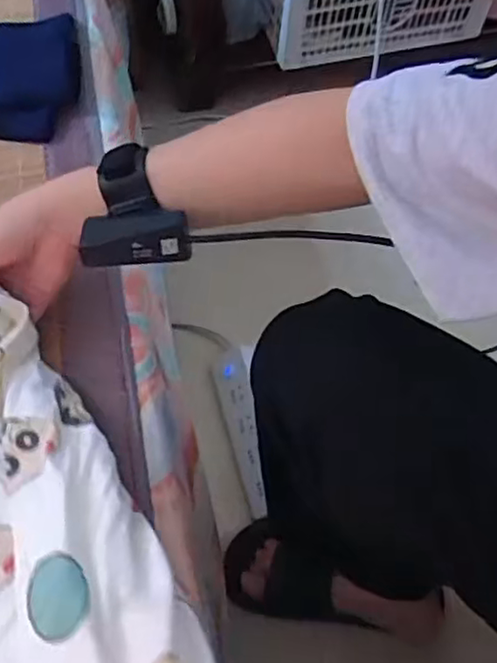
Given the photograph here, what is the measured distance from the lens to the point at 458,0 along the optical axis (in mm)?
1096

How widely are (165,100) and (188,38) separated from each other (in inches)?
4.80

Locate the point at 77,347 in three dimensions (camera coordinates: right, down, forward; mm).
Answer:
(-140, 13, 529)

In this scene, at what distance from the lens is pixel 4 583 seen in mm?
432

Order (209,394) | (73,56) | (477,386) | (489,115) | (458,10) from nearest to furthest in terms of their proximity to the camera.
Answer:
(489,115) < (477,386) < (73,56) < (209,394) < (458,10)

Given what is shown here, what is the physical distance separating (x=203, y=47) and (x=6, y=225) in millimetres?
731

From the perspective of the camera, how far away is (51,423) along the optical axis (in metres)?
0.47

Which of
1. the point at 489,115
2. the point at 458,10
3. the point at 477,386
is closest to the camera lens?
the point at 489,115

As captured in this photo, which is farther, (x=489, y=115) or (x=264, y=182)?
(x=264, y=182)

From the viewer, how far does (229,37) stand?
1.08m

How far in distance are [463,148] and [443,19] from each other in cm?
94.8

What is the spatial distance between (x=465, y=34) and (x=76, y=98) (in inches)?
33.13

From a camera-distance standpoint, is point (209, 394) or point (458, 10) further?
point (458, 10)

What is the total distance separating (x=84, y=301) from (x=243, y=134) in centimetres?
20.6

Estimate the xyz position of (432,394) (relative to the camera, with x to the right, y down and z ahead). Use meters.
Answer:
(0.137, 0.047, 0.488)

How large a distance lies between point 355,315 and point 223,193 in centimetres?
13.7

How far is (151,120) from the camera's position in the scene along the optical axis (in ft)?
3.58

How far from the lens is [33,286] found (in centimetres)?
49.6

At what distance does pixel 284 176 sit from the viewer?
41.9 centimetres

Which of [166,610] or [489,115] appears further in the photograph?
[166,610]

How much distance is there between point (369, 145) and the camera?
1.196 feet

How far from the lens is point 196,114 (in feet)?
3.65

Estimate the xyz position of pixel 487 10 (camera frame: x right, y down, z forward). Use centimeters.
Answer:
(41.9, -56.2, 112.9)
